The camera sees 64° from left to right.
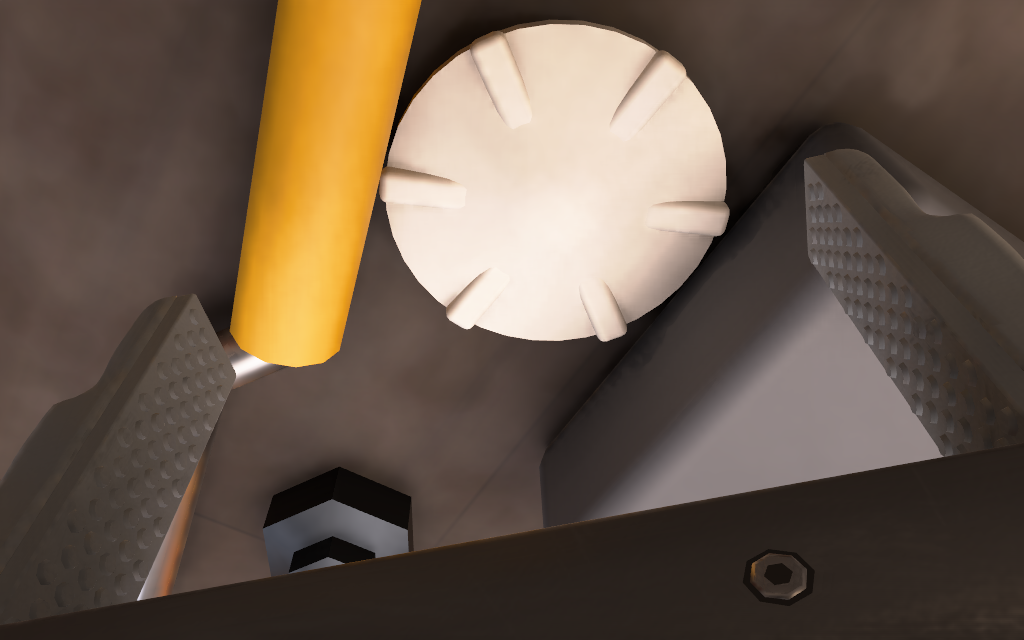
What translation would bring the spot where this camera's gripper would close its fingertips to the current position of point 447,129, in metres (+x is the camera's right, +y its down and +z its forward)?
(-0.012, -0.034, 0.030)

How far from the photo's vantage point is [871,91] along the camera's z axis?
0.638ft

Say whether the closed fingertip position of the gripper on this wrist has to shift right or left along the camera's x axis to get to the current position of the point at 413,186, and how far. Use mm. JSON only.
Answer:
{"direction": "left", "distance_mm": 20}

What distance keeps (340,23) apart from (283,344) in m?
0.077

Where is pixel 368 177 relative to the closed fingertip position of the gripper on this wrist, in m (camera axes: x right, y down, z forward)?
(-0.029, -0.023, 0.028)

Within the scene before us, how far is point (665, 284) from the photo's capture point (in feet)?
0.678

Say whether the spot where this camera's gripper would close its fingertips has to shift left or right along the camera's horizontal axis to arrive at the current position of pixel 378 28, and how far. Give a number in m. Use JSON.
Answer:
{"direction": "left", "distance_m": 0.024}

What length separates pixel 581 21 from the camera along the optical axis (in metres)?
0.176

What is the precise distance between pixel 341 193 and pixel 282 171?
13 mm

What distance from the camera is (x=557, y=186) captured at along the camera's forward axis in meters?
0.184

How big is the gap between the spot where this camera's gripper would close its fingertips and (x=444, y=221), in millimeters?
46

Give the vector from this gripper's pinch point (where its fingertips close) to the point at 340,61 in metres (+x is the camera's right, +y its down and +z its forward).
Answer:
(-0.031, -0.042, 0.009)

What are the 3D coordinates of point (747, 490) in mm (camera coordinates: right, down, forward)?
(55, 40, 194)

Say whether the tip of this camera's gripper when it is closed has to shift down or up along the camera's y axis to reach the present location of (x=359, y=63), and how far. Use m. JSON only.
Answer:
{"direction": "up", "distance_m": 0.042}

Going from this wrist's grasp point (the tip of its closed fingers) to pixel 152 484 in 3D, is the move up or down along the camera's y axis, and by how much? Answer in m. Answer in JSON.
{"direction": "down", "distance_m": 0.033}

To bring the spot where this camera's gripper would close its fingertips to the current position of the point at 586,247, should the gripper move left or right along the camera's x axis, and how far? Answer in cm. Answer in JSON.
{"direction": "right", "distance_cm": 2.0}

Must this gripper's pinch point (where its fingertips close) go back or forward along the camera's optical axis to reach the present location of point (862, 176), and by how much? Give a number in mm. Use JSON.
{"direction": "back", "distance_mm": 23}

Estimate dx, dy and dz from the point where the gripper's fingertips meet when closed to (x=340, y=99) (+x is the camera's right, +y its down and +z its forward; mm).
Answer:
(-32, -36, 13)

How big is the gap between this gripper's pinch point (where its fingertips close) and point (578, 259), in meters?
0.048

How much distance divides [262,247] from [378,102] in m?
0.043
